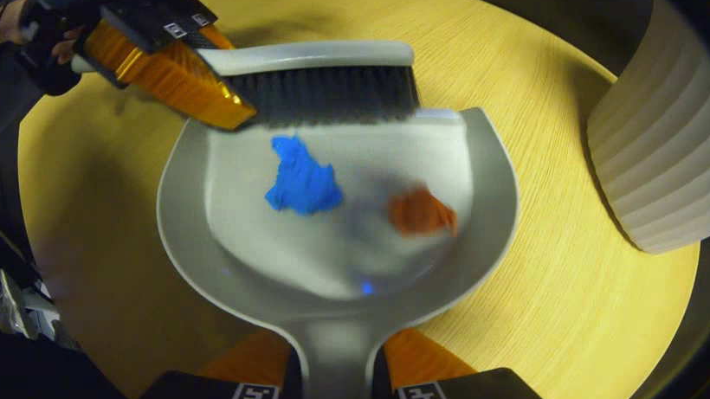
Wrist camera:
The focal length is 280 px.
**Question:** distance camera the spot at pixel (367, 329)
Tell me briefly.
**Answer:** 110 mm or so.

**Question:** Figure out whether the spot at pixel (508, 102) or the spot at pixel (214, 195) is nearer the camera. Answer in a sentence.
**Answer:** That would be the spot at pixel (214, 195).

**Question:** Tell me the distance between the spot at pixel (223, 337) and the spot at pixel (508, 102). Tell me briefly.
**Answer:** Roughly 294 mm in a straight line.

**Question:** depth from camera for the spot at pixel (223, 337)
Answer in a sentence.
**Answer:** The spot at pixel (223, 337) sits about 136 mm away.

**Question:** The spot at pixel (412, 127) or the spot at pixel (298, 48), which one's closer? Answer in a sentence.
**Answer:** The spot at pixel (298, 48) is in front.

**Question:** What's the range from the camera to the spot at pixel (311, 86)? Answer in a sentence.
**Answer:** It's 154 mm away.

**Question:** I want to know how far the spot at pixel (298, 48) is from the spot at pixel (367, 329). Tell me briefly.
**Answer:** Roughly 170 mm.

